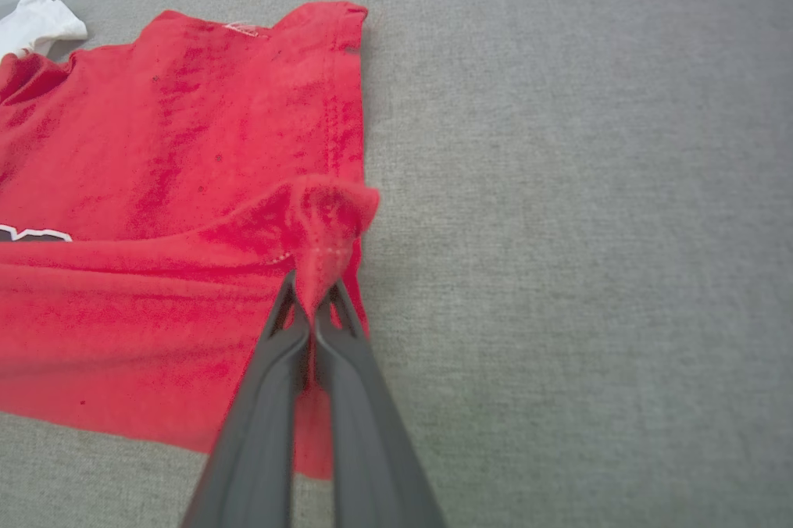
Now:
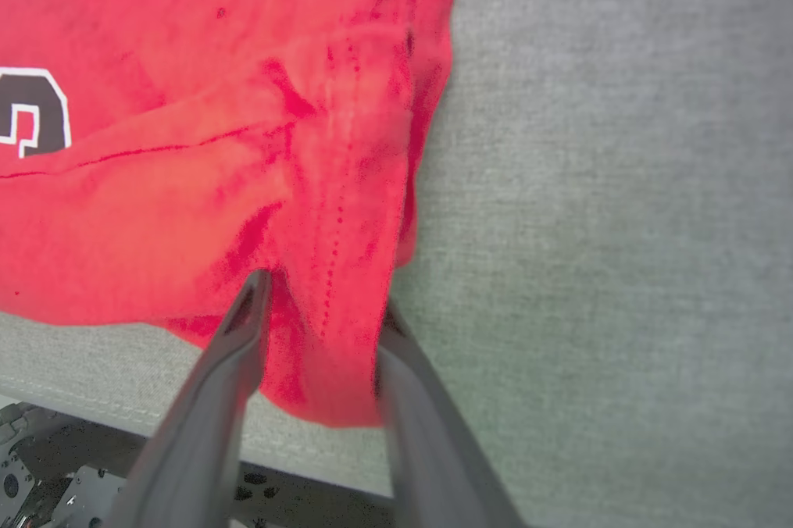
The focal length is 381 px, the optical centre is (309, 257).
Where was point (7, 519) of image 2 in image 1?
out of view
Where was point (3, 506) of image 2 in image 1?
out of view
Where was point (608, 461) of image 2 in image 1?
out of view
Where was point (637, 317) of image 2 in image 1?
out of view
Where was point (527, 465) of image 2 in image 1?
out of view
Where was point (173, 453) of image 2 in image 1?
on the gripper
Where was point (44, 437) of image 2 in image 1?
out of view
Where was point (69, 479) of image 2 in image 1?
out of view
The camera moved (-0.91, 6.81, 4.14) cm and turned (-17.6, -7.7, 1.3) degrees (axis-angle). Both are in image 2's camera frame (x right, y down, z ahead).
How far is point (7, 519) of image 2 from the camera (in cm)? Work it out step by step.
Same point in image 1: out of view, so can't triangulate
Depth ≈ 39.9 cm
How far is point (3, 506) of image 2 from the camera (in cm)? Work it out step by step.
Same point in image 1: out of view, so can't triangulate
Depth ≈ 40.3 cm
